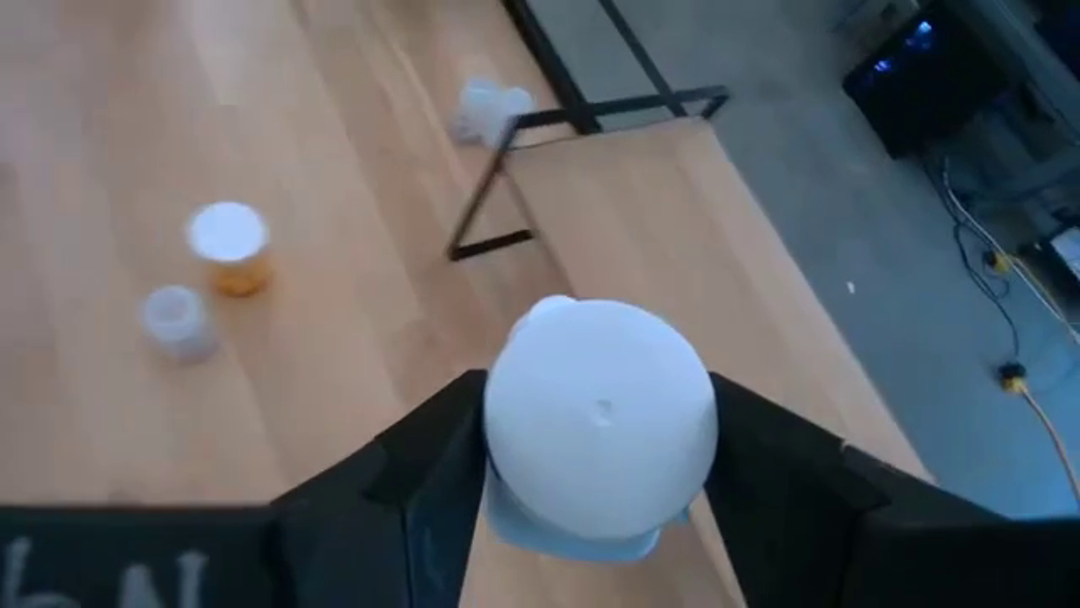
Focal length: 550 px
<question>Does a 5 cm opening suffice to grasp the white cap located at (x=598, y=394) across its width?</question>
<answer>yes</answer>
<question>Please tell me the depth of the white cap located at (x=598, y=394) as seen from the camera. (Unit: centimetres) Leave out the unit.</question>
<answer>8.9</answer>
